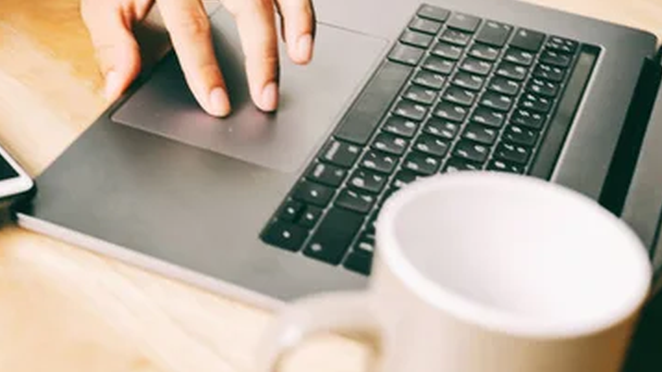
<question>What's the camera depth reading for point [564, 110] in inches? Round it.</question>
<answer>Roughly 38 inches.</answer>
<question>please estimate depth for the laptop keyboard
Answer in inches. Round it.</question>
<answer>About 37 inches.</answer>
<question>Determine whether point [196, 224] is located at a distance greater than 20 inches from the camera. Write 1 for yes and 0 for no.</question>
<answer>1</answer>
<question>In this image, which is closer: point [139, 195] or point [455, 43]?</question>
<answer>Point [139, 195] is the nearer one.</answer>
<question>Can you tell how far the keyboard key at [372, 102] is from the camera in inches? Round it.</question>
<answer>Somewhere near 38 inches.</answer>
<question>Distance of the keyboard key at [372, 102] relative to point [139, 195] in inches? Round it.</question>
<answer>Roughly 6 inches.</answer>
